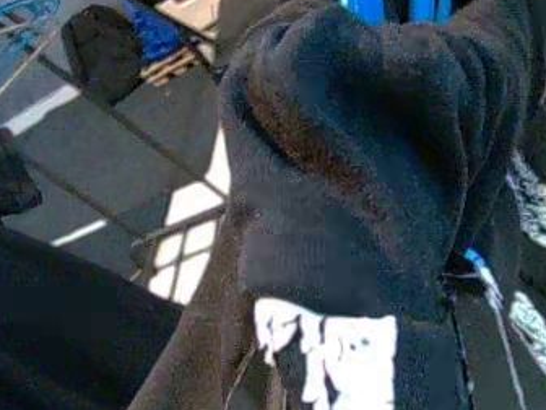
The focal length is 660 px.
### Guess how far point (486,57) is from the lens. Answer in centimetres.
9.2 cm

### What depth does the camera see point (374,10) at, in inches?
3.7 in

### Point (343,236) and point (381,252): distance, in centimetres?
0.5 cm

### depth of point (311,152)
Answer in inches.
2.9 in

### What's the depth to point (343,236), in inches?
2.8 in

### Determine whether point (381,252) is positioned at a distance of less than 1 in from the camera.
no

